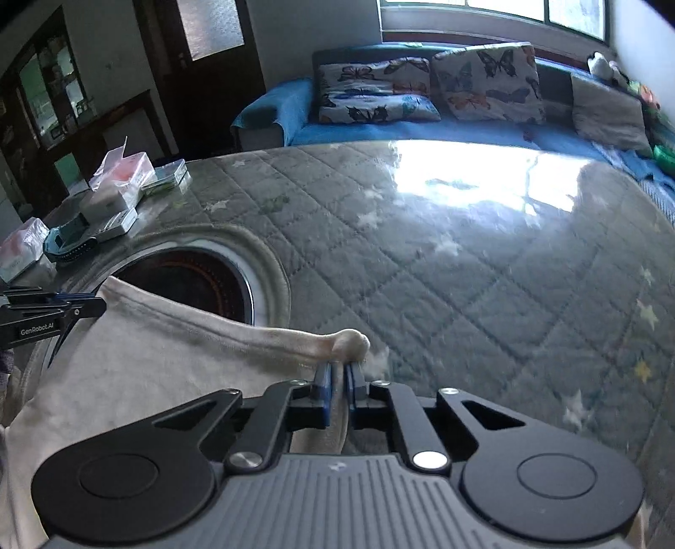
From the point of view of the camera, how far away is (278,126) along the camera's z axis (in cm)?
110.5

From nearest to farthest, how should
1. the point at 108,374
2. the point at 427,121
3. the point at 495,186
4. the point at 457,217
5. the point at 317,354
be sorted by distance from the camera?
the point at 317,354, the point at 108,374, the point at 457,217, the point at 495,186, the point at 427,121

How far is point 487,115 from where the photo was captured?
130.5 cm

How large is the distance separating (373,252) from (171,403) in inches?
7.34

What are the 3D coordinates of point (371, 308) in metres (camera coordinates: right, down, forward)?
(0.023, 0.011, 0.209)

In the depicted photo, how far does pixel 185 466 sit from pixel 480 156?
41.9cm

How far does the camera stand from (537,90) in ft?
3.96

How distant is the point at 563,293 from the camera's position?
7.54 inches

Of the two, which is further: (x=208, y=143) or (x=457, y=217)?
(x=208, y=143)

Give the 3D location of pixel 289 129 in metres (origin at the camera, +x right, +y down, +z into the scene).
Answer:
(-0.204, -0.687, 1.185)

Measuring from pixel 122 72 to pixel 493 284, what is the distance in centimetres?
282.6

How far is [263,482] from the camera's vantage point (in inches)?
1.91

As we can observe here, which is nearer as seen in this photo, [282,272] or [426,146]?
[282,272]

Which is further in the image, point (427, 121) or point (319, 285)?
point (427, 121)

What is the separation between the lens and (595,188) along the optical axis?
0.28 m

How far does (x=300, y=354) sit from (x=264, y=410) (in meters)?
0.09

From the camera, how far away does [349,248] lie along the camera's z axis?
253mm

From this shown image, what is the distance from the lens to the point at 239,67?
5.770 ft

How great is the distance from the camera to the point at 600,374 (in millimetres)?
145

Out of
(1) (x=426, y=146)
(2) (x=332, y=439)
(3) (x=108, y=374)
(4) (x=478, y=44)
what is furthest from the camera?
(4) (x=478, y=44)

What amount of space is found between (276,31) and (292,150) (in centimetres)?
174.1

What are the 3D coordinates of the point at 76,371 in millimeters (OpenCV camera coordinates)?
(-234, 71, 200)

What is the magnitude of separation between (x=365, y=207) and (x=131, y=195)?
339 mm
